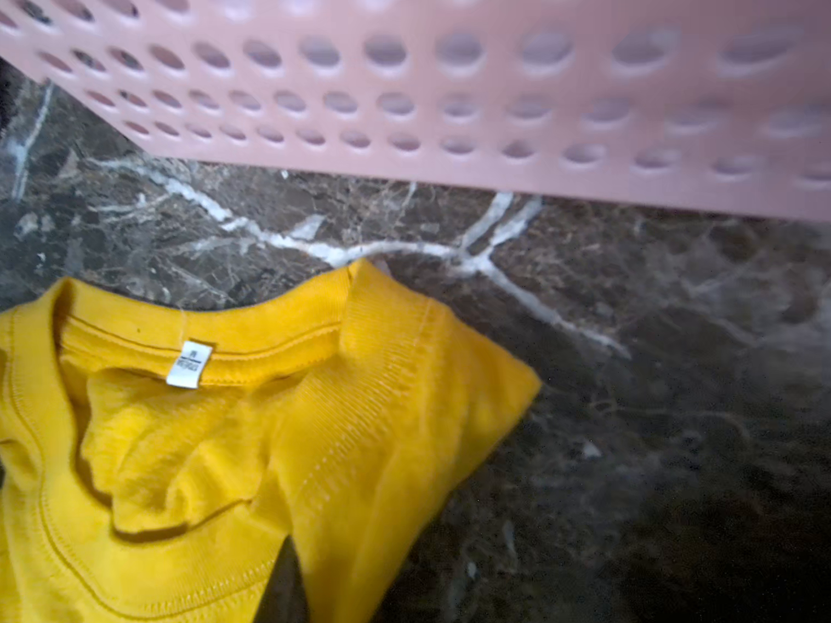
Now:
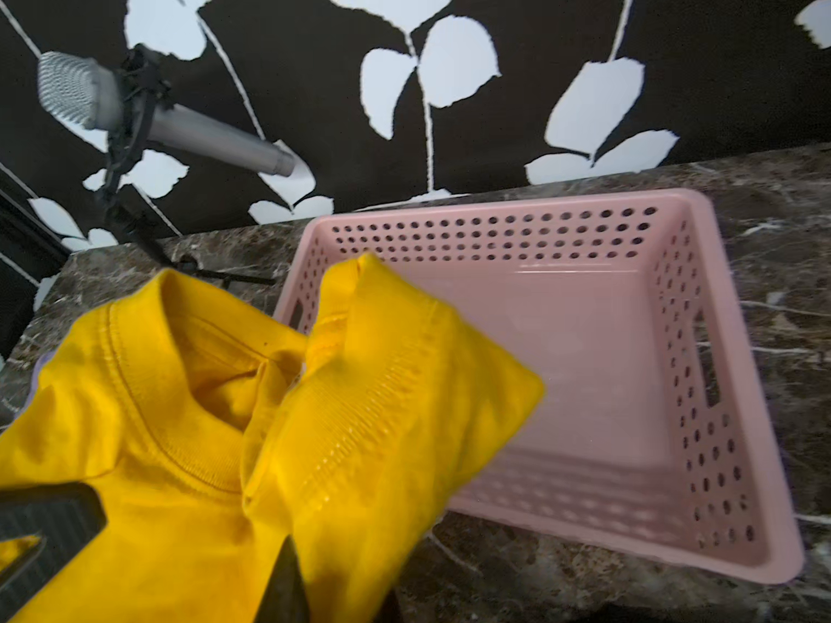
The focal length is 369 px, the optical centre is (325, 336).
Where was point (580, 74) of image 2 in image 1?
out of view
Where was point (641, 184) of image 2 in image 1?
out of view
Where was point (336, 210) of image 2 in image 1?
out of view
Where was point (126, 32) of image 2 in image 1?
out of view
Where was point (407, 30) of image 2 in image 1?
out of view
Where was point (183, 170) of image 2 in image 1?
out of view
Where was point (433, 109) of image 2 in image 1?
out of view
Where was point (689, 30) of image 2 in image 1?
out of view
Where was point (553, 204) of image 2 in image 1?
out of view
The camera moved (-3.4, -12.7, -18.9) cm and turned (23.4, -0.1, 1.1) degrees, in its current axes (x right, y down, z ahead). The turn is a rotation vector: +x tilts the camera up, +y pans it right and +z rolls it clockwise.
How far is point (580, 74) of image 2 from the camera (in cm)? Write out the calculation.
Match in image 1: out of view, so can't triangulate
Depth by eye ~ 34.5 cm
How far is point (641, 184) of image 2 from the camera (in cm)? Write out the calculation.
Match in image 1: out of view, so can't triangulate
Depth by eye ~ 38.1 cm
